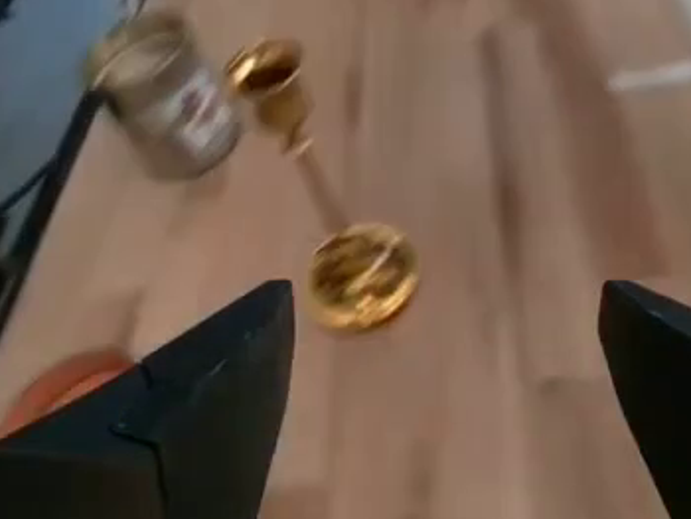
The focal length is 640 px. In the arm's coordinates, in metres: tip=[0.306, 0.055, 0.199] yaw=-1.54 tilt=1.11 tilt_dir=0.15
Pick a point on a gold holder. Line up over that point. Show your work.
Gold holder: pixel (362, 271)
Where the gripper would land: below the image
Error right in the image ≈ -0.079 m
Error up in the image ≈ 0.151 m
Image right, in the arm's axes = (cos(yaw), sin(yaw)) = (cos(-1.54), sin(-1.54)) = (0.031, -1.000)
Image up, in the arm's axes = (-sin(yaw), cos(yaw)) = (1.000, 0.031)
Move = error right · image right + error up · image up = -0.079 · (0.031, -1.000) + 0.151 · (1.000, 0.031) = (0.149, 0.084) m
New position = tip + move = (0.306, 0.055) + (0.149, 0.084) = (0.455, 0.139) m
Length of the move = √(0.149² + 0.084²) = 0.171 m
Lined up before moving (within 0.02 m)? 0.171 ≥ 0.02, so no
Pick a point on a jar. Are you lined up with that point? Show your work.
Jar: pixel (153, 75)
Where the gripper would land: below the image
Error right in the image ≈ -0.194 m
Error up in the image ≈ 0.258 m
Image right, in the arm's axes = (cos(yaw), sin(yaw)) = (cos(-1.54), sin(-1.54)) = (0.031, -1.000)
Image up, in the arm's axes = (-sin(yaw), cos(yaw)) = (1.000, 0.031)
Move = error right · image right + error up · image up = -0.194 · (0.031, -1.000) + 0.258 · (1.000, 0.031) = (0.252, 0.202) m
New position = tip + move = (0.306, 0.055) + (0.252, 0.202) = (0.558, 0.257) m
Length of the move = √(0.252² + 0.202²) = 0.323 m
Lined up (within 0.02 m)? 0.323 ≥ 0.02, so no
